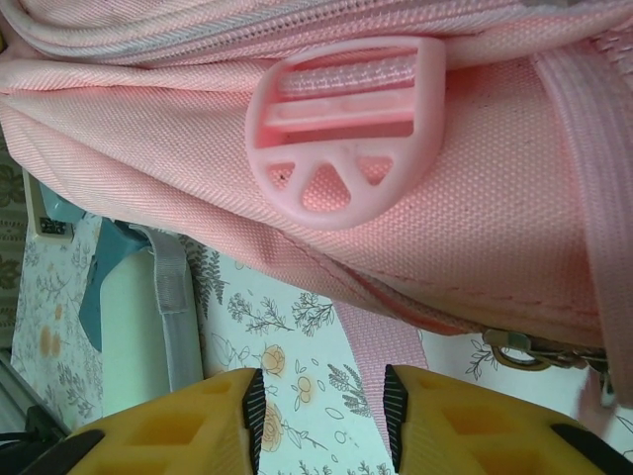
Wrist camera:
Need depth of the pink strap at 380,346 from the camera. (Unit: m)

0.179 metres

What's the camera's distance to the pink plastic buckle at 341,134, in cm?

7.6 centimetres

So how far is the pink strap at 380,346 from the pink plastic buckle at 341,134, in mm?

127 millimetres

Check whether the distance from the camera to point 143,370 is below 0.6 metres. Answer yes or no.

yes

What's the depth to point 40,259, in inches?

20.5 inches

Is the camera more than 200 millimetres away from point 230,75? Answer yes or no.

no

